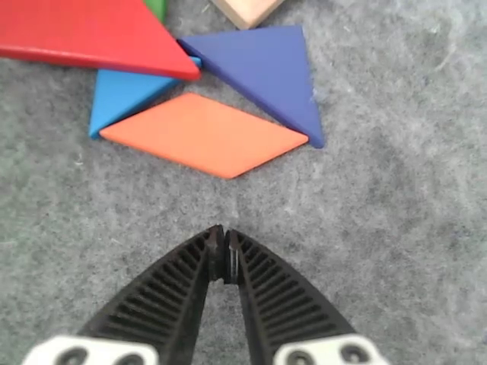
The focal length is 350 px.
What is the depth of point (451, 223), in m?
0.155
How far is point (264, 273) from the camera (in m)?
0.103
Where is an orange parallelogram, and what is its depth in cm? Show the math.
Pixel: (202, 133)
Endpoints: (193, 167), (215, 100)
Apparent size = sqrt((215 - 193)^2 + (167 - 100)^2) = 71 px
Actual size ≈ 2.7 cm
Depth = focal length * actual size / apparent size = 350 * 2.7 / 71 = 13.3 cm
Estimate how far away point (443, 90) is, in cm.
15.8
